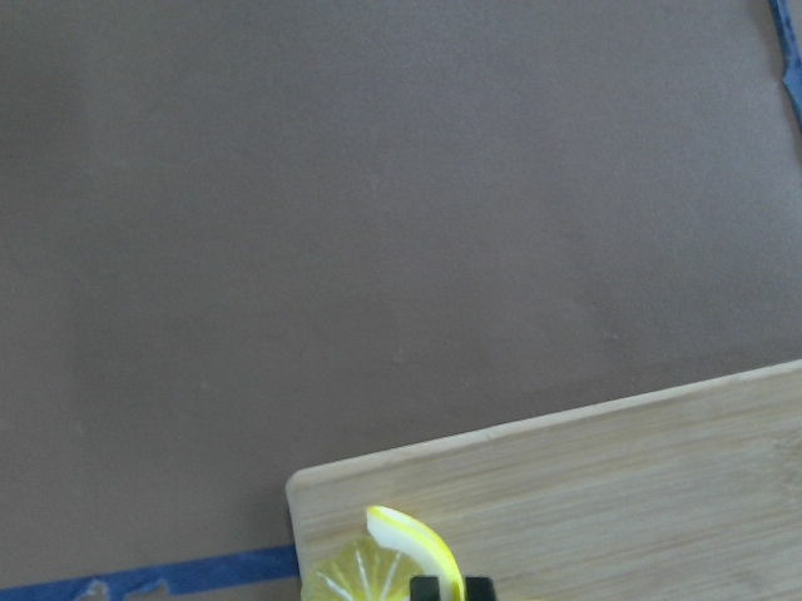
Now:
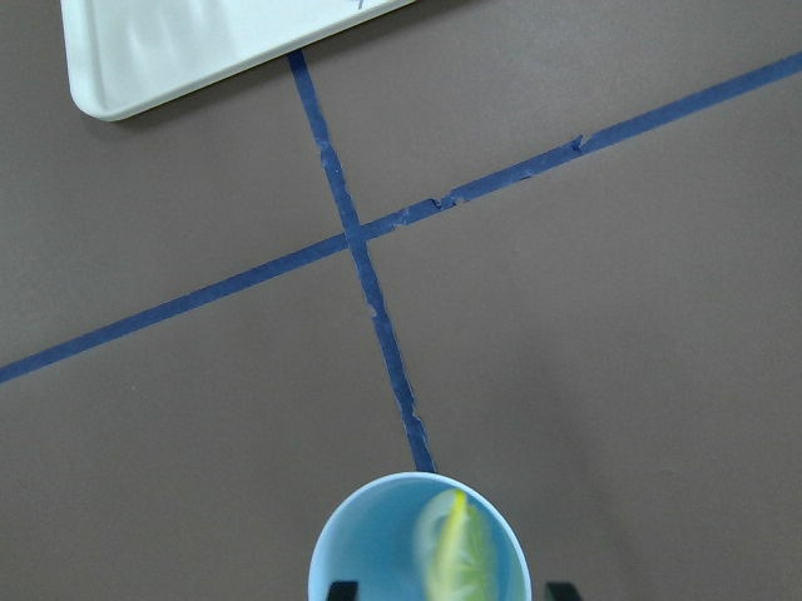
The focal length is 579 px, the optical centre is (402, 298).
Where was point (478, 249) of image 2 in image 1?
out of view
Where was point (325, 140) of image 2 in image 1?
out of view
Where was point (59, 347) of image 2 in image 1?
out of view
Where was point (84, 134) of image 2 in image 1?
out of view
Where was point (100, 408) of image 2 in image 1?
out of view
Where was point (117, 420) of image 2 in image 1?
out of view
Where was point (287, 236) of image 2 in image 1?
out of view
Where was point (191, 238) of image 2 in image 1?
out of view
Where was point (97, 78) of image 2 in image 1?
out of view
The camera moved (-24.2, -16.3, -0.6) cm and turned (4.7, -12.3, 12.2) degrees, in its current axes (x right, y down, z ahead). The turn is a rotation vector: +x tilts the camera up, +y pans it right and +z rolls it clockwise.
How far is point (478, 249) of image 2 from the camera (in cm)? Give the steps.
Match in image 1: out of view, so can't triangulate
Estimated depth ≈ 30.7 cm
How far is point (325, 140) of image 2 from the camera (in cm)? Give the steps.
Match in image 1: out of view, so can't triangulate
Estimated depth ≈ 34.3 cm
